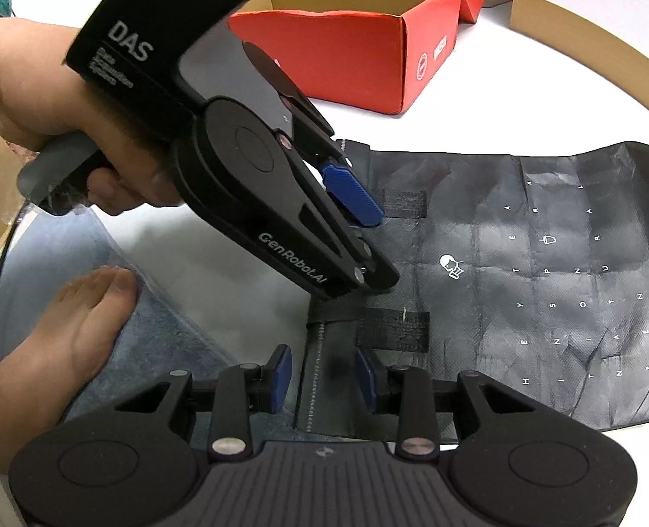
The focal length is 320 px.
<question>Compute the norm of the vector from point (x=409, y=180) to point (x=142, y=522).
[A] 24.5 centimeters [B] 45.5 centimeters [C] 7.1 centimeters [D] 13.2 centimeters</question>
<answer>A</answer>
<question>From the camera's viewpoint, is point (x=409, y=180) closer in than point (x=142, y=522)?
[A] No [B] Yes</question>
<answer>A</answer>
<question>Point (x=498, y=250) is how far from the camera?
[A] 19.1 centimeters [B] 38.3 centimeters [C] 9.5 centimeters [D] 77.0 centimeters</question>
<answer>A</answer>
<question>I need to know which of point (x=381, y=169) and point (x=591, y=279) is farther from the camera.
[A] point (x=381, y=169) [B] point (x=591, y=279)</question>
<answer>A</answer>
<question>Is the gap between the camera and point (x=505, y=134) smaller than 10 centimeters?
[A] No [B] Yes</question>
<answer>A</answer>
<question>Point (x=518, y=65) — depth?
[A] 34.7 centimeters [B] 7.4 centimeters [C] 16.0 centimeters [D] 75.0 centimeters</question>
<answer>A</answer>
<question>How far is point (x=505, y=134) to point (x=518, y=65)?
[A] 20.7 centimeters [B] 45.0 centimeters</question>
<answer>A</answer>
